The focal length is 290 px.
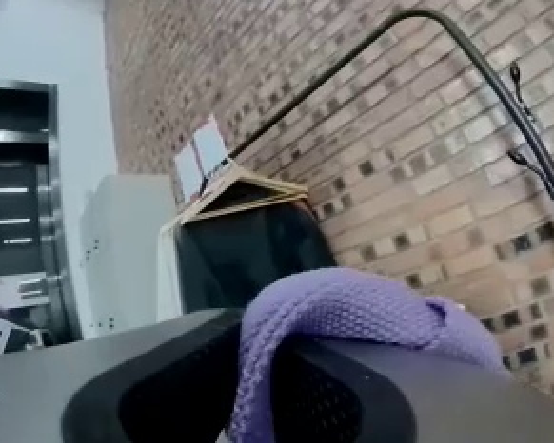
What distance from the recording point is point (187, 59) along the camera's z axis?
4.895 ft

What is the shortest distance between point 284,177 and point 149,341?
1.07 m

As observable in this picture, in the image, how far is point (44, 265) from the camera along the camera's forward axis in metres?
1.93

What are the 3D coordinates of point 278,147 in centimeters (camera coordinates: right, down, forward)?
(1.0, -29.6, 112.7)

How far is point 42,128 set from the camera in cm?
208.4

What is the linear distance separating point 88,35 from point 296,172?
335.3 centimetres

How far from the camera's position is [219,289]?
2.743 feet

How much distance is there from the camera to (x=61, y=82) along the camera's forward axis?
2.22m

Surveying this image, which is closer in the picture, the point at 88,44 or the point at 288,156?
the point at 288,156

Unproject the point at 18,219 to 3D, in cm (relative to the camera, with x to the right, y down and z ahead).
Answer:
(-210.9, 8.8, 187.4)

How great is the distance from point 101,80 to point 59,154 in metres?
1.05

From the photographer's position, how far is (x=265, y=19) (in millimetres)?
1065

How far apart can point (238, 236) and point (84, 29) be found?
3546 mm

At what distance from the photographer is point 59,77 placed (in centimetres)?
222.0

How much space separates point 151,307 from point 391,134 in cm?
138.9

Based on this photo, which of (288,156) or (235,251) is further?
(288,156)

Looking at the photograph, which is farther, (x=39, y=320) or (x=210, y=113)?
(x=39, y=320)

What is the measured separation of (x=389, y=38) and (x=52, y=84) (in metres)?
3.01

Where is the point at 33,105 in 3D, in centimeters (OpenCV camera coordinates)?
(-237.3, -102.3, 207.7)

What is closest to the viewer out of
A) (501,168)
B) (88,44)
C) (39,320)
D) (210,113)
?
(501,168)

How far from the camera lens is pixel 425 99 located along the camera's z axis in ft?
2.43

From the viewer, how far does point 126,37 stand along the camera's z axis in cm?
215.3

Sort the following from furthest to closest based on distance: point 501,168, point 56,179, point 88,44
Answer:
point 88,44
point 56,179
point 501,168
